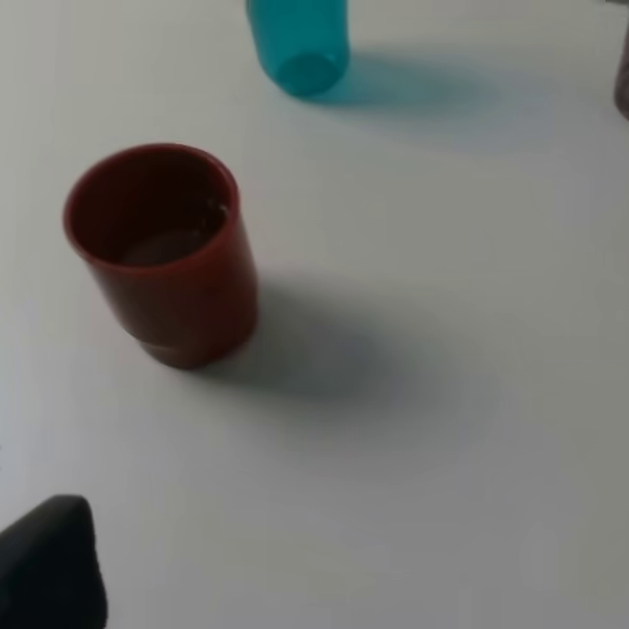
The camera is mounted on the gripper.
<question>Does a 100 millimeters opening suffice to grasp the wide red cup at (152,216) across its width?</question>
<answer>yes</answer>
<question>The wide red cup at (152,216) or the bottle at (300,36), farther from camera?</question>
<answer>the bottle</answer>
